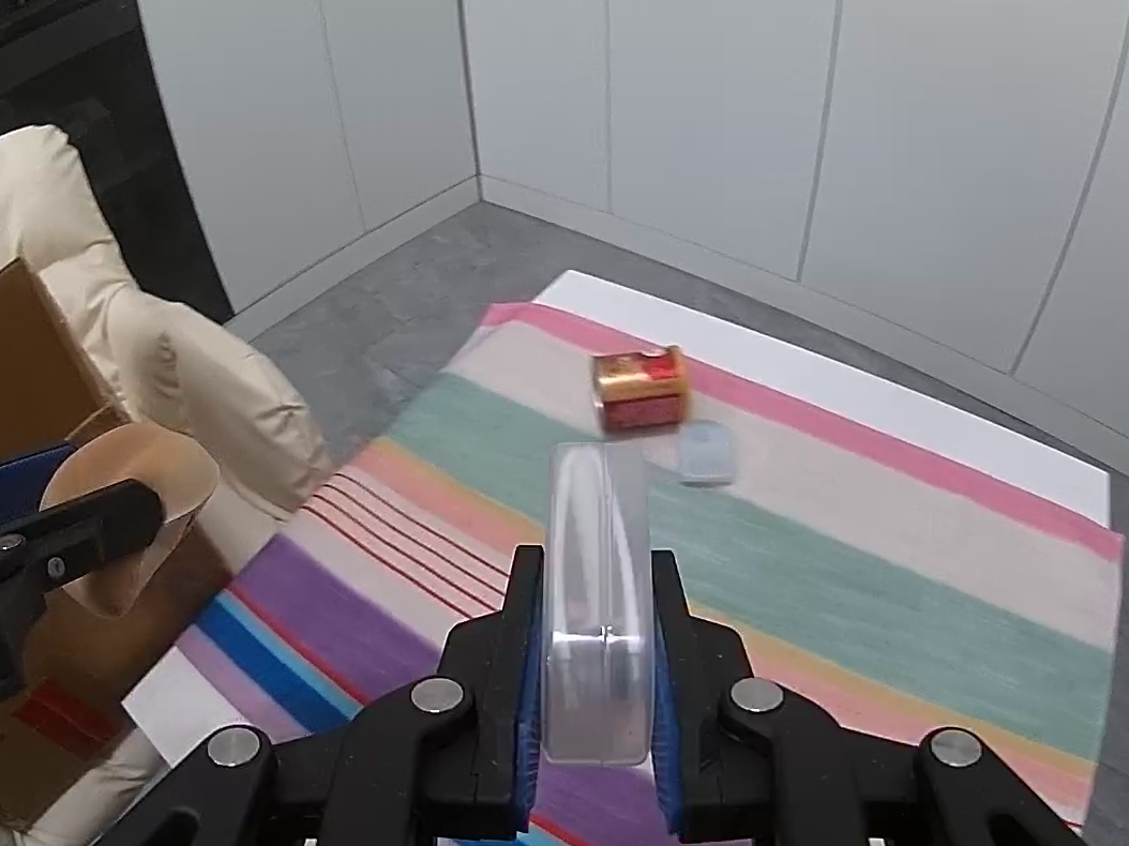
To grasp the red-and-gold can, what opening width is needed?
It's about 64 millimetres across.
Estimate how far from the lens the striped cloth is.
371 millimetres.
